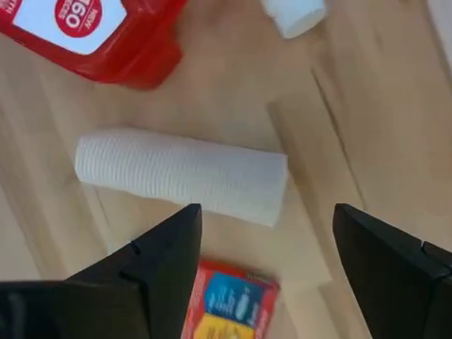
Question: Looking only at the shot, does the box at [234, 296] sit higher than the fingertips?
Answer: no

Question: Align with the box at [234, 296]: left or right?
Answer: left

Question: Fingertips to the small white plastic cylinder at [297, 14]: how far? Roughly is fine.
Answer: 168 millimetres

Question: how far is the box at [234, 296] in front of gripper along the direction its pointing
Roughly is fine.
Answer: 75 millimetres

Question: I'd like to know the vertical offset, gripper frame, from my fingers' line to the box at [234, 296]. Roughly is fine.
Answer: 104 millimetres down

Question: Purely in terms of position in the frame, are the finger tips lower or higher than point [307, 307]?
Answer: higher

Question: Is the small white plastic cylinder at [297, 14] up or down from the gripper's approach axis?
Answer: up

